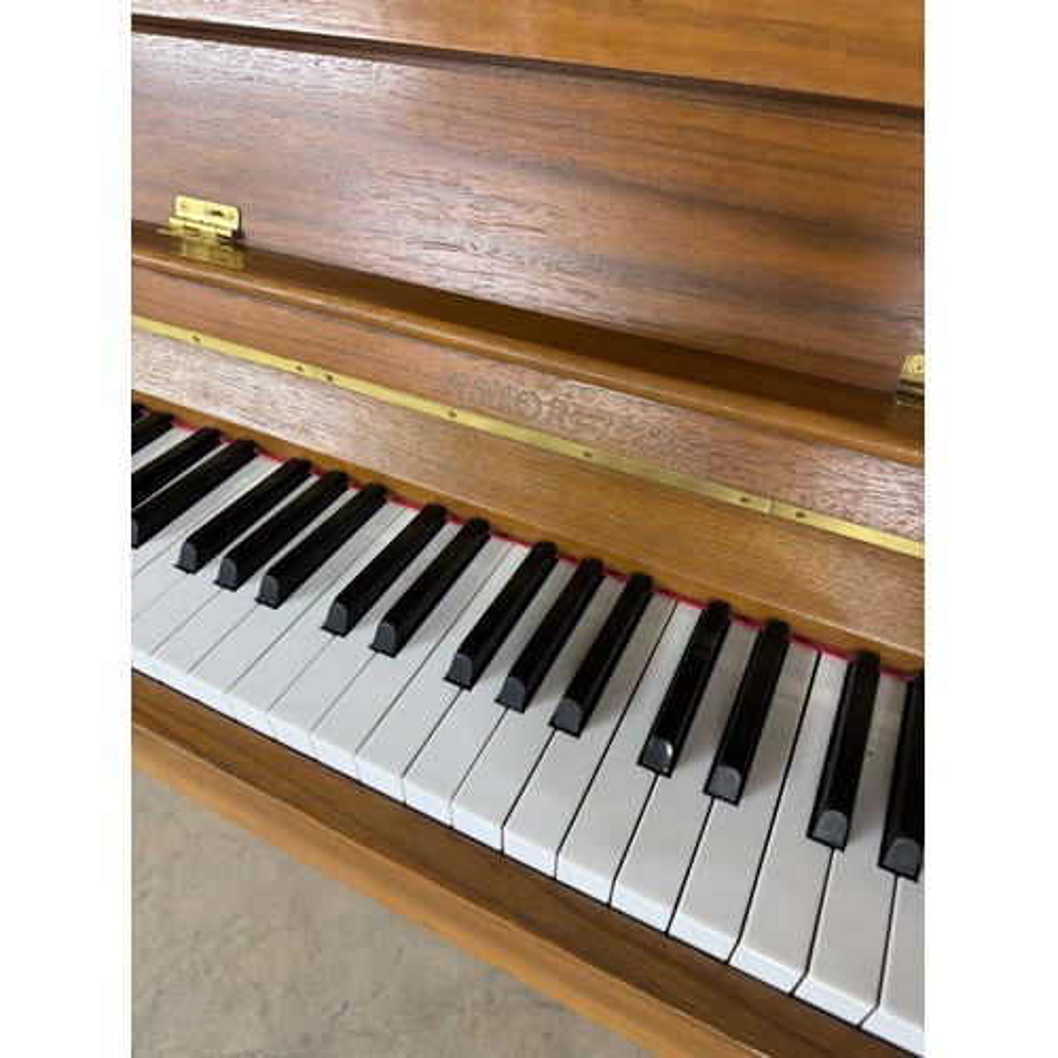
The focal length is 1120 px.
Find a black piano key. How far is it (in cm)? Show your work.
Location: (906, 790)
Endpoints: (902, 874), (919, 673)
Span in the image = √((919 - 902)² + (874 - 673)²) = 202 px
Real span ≈ 7.7 cm
Depth = focal length · real span / span in the image = 1120 · 7.7 / 202 = 42.7 cm
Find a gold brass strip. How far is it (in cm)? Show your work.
Location: (538, 441)
Endpoints: (132, 320), (919, 549)
Span in the image = √((919 - 132)² + (549 - 320)²) = 820 px
Real span ≈ 34.5 cm
Depth = focal length · real span / span in the image = 1120 · 34.5 / 820 = 47.1 cm
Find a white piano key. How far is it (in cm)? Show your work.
Location: (860, 883)
Endpoints: (838, 1014), (894, 680)
Span in the image = √((894 - 838)² + (1014 - 680)²) = 339 px
Real span ≈ 12.5 cm
Depth = focal length · real span / span in the image = 1120 · 12.5 / 339 = 41.3 cm
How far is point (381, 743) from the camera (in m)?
0.471
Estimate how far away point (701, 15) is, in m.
0.388
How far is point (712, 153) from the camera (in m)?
0.427
